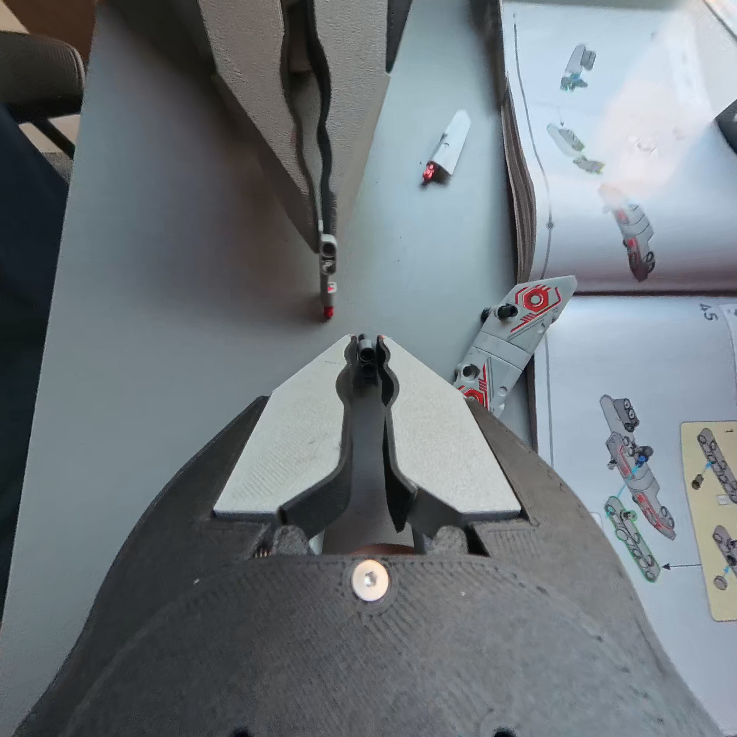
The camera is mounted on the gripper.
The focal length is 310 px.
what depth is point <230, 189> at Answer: ~16.7cm
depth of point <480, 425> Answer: ~8.6cm
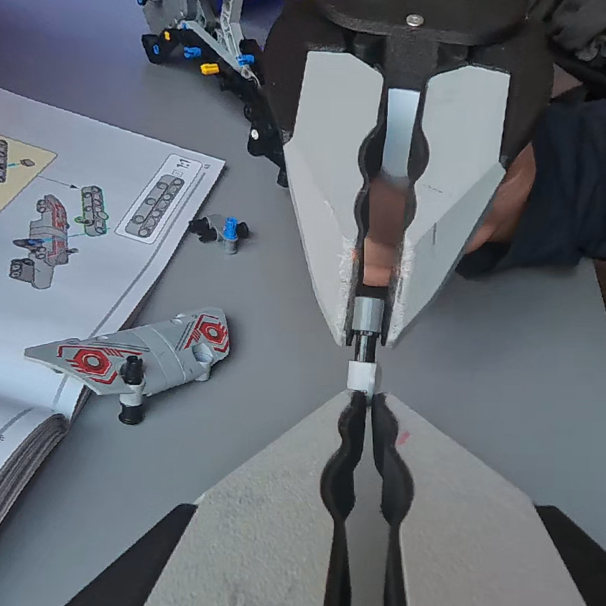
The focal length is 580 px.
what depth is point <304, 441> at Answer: ~10.9cm
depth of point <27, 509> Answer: ~17.3cm
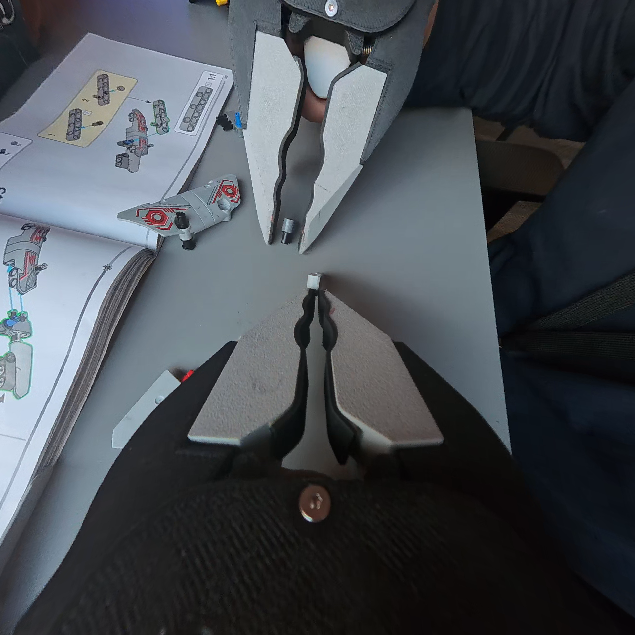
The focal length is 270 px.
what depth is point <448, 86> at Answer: ~24.6cm
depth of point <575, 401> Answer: ~17.1cm
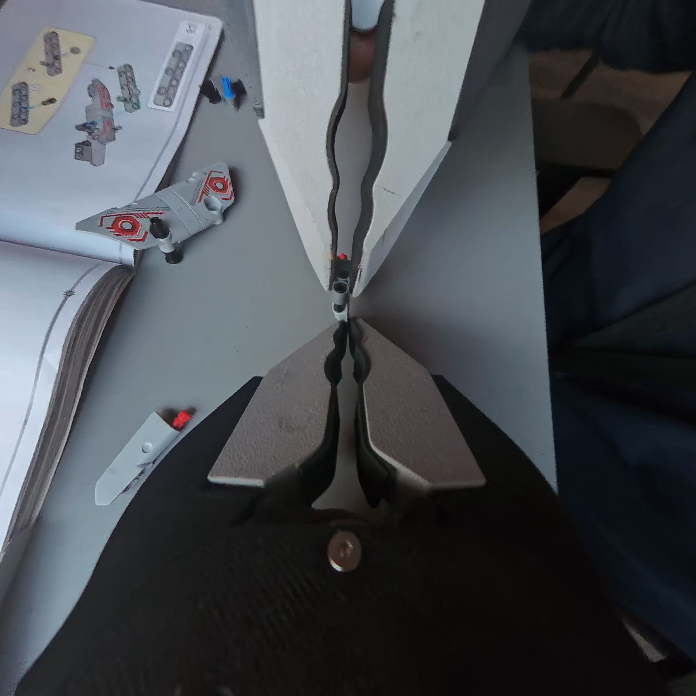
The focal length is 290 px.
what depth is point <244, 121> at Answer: ~18.7cm
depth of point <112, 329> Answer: ~14.3cm
